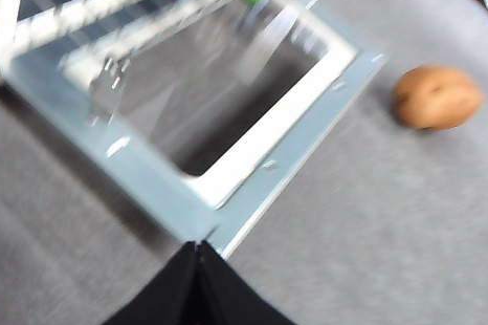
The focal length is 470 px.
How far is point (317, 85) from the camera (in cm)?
36.9
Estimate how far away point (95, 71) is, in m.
0.290
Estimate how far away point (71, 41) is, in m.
0.296
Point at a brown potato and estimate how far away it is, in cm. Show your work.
Position in the image: (434, 96)
Endpoints: (394, 96), (483, 96)
Size in pixels = 483 - 394 = 89 px
Actual size ≈ 8.4 cm
Depth = focal length × actual size / size in pixels = 470 × 8.4 / 89 = 44.4 cm
